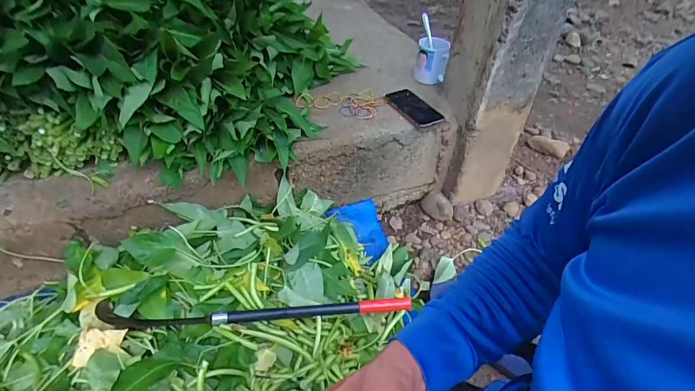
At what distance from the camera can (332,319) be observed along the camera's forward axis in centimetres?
78.6

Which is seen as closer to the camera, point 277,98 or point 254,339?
point 254,339

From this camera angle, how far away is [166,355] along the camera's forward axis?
24.28 inches

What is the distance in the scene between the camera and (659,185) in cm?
20.3

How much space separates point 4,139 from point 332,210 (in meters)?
0.65

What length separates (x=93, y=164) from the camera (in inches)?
29.49

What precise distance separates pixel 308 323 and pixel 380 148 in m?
0.42

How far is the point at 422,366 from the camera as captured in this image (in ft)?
1.11

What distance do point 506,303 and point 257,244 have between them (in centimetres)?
53.2

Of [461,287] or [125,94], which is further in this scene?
[125,94]

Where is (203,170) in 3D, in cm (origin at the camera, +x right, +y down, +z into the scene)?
(-28.1, -4.8, 76.0)

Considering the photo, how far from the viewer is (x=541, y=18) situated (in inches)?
32.14

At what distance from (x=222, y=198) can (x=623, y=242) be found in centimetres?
73.8

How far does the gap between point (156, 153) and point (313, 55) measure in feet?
1.39

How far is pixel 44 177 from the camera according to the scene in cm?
73.0

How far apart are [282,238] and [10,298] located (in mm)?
560

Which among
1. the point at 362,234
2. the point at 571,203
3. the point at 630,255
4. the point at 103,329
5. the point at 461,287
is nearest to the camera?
the point at 630,255

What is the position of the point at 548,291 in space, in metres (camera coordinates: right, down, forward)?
(0.196, 0.094, 0.381)

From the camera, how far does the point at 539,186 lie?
3.858 feet

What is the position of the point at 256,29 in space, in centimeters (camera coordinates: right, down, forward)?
(-19.9, -36.2, 85.4)

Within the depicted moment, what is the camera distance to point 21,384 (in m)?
0.61

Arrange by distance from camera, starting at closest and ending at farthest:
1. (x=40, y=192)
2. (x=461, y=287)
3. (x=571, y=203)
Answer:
(x=571, y=203)
(x=461, y=287)
(x=40, y=192)
